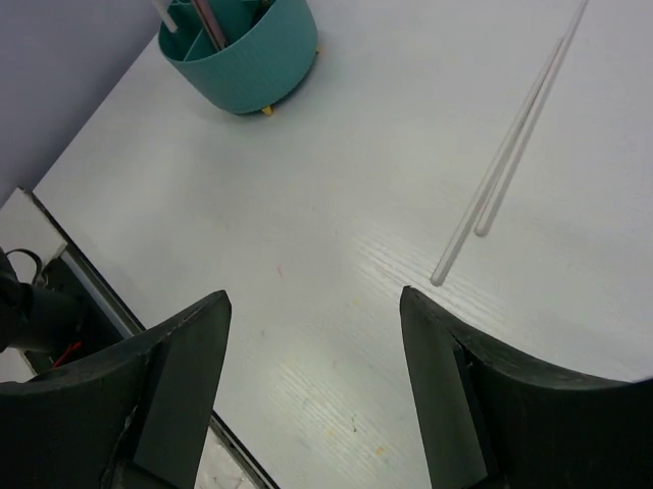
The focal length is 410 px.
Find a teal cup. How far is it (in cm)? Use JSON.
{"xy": [268, 56], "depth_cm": 36.8}
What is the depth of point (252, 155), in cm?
42.0
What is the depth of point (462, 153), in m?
0.327
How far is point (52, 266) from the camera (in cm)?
47.9
